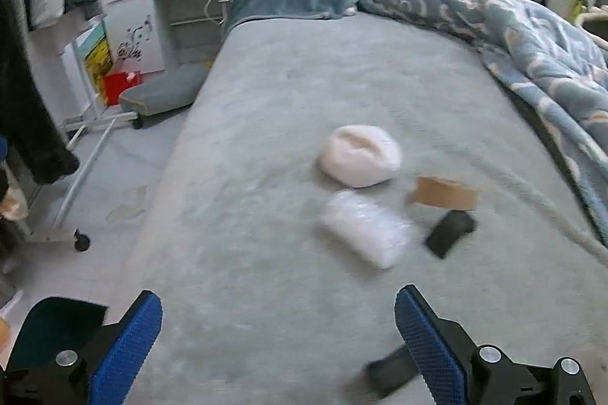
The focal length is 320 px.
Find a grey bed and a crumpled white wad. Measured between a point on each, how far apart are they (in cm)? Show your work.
Grey bed: at (278, 100), depth ≈ 39.8 cm
Crumpled white wad: at (360, 155), depth ≈ 24.8 cm
Offset in the image plane ≈ 11.4 cm
Depth offset = 39.8 - 24.8 = 15.0 cm
Total distance = √(offset in the image plane² + depth offset²) = √(11.4² + 15.0²) = 18.8 cm
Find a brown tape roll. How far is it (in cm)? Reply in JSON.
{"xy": [445, 193], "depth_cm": 22.1}
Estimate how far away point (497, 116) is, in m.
0.37
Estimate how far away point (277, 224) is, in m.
0.24
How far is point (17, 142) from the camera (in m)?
0.49
